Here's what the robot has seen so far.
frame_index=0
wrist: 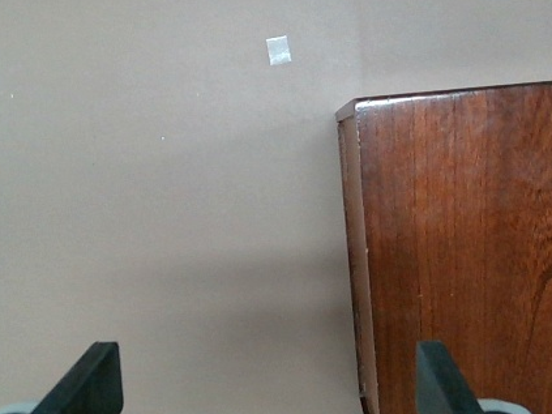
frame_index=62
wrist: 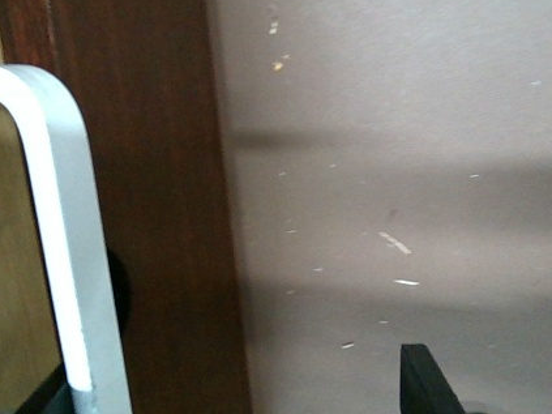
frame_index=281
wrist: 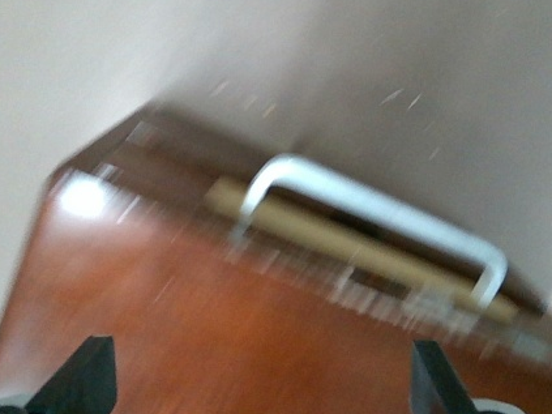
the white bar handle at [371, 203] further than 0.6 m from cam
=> no
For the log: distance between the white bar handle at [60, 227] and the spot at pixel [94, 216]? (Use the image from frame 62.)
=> about 0.010 m
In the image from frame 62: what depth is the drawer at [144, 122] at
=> about 0.199 m
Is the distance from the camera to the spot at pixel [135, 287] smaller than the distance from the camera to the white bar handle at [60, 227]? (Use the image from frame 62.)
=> no
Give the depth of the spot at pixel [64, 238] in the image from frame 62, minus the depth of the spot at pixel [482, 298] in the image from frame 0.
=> -0.259 m
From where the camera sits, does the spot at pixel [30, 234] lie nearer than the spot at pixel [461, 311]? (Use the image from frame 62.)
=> yes
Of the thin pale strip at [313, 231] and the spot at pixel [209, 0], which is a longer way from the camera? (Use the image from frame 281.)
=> the spot at pixel [209, 0]
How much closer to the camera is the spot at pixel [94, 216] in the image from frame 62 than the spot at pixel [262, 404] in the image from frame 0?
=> 0.492 m
